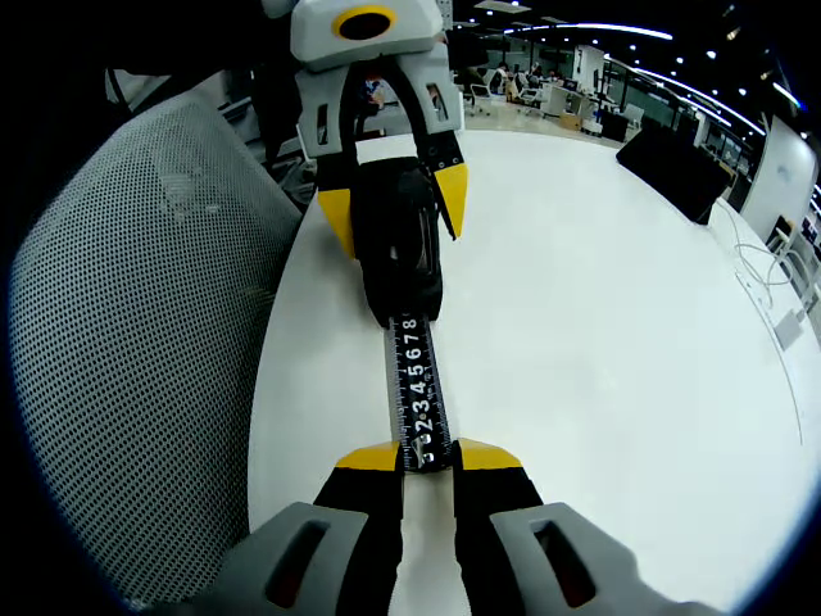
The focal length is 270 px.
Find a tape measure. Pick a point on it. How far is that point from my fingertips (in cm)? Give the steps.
Where the fingertips would meet: pixel (428, 441), depth ≈ 12.5 cm
Tape measure: pixel (417, 388), depth ≈ 13.5 cm
Ahead = object depth - fingertip depth = 13.5 - 12.5 = 1.0 cm
Right of the fingertips ≈ -0.5 cm
Down from the fingertips ≈ -2.6 cm
Distance = sqrt(ahead^2 + right^2 + down^2) = sqrt(1.0^2 + (-0.5)^2 + (-2.6)^2) = 2.8 cm
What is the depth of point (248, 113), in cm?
74.7
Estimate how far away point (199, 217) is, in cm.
14.7
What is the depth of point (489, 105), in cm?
370.5
